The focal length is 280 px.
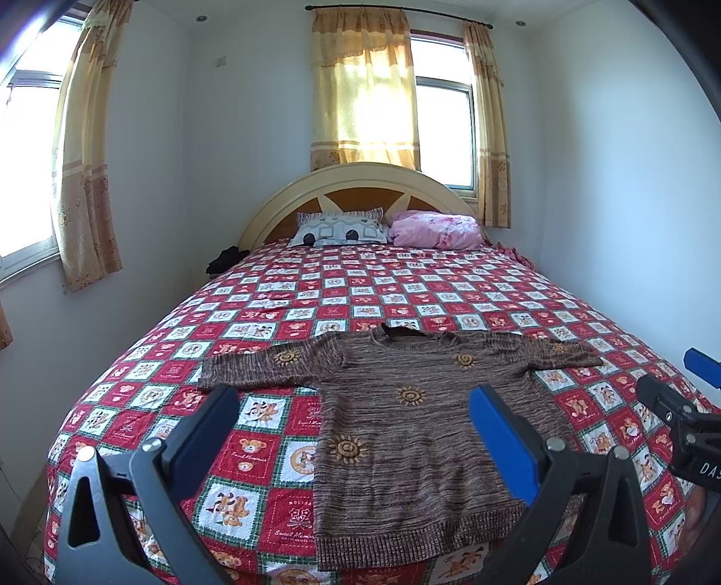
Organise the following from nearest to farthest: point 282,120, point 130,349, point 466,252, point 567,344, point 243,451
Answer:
1. point 243,451
2. point 567,344
3. point 130,349
4. point 466,252
5. point 282,120

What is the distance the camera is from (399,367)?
0.533 metres

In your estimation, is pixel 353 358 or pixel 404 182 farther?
pixel 404 182

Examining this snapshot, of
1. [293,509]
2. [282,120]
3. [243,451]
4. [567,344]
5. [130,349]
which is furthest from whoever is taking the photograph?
[282,120]

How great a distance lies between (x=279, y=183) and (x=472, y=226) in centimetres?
138.0

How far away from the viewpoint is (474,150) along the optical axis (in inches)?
68.34

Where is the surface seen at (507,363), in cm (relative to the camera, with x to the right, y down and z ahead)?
(31.9, 11.7, 49.6)

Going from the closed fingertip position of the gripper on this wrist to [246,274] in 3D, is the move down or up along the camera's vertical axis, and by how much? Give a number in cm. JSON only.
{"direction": "up", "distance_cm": 18.3}

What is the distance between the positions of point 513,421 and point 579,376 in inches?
21.84

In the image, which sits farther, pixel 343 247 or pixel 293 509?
pixel 343 247

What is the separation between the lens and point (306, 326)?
0.705 m

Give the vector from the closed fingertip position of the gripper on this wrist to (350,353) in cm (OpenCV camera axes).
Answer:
(-0.3, 6.3, 44.3)

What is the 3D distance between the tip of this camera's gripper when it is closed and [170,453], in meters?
0.089

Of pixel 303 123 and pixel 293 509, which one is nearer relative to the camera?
pixel 293 509

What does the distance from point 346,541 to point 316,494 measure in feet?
0.241

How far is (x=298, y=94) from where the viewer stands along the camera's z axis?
158.7 cm

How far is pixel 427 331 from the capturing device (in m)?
0.668

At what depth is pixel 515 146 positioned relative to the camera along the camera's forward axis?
5.476ft

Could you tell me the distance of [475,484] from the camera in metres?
0.266

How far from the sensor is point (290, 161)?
179.6 cm

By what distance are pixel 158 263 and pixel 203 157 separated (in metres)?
0.920

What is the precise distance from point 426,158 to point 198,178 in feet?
5.862

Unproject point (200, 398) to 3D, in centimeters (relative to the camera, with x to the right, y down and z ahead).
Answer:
(-28.5, 17.2, 44.2)

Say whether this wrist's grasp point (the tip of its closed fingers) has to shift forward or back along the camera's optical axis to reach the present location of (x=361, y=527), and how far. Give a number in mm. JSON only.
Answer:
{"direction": "forward", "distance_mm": 107}

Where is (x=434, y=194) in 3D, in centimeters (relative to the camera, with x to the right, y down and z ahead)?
(59.1, -81.3, 181.1)

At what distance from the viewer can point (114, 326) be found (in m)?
1.105

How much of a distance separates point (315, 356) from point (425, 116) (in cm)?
201.1
